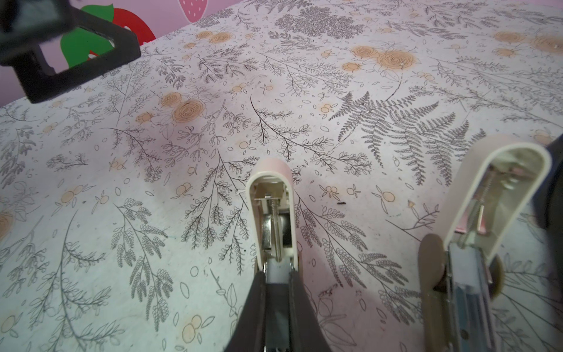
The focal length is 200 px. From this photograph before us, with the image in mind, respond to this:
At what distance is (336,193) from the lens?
157mm

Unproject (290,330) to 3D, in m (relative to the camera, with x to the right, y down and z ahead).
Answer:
(0.005, 0.059, 0.077)

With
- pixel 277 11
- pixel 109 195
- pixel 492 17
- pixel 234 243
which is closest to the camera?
pixel 234 243

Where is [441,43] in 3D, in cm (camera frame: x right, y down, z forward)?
(21.3, -15.5, 25.6)

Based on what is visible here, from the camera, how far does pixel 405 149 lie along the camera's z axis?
6.80 inches

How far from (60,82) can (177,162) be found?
3.61 inches

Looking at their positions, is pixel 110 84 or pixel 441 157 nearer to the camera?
pixel 441 157

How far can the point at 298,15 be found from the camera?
36.0 cm

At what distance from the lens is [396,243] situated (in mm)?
132

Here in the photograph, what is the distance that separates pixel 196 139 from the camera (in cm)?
21.0

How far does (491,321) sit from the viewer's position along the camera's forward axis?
9.2 centimetres

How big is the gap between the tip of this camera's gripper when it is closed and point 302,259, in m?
0.042

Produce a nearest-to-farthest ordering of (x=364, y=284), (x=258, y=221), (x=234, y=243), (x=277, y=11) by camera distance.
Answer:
(x=258, y=221), (x=364, y=284), (x=234, y=243), (x=277, y=11)

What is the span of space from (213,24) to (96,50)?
0.747 ft

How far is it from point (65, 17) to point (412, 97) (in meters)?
0.254

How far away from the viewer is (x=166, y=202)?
172 mm

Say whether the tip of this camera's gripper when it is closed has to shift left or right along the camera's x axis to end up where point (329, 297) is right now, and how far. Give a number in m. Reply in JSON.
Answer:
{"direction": "right", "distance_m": 0.032}

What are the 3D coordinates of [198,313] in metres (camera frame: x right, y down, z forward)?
(-0.050, 0.084, 0.124)

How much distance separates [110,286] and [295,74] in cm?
26.6

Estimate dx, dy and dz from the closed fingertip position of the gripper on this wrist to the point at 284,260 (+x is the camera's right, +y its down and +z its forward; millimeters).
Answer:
(4, -7, 7)

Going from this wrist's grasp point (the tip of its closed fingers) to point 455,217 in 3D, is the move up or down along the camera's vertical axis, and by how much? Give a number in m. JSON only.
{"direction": "up", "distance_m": 0.029}

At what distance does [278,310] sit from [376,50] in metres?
0.305

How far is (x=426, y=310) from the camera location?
0.107m

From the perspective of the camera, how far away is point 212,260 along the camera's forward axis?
140mm

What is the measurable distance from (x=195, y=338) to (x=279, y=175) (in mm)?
108

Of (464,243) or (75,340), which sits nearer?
(464,243)

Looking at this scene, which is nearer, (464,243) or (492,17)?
(464,243)
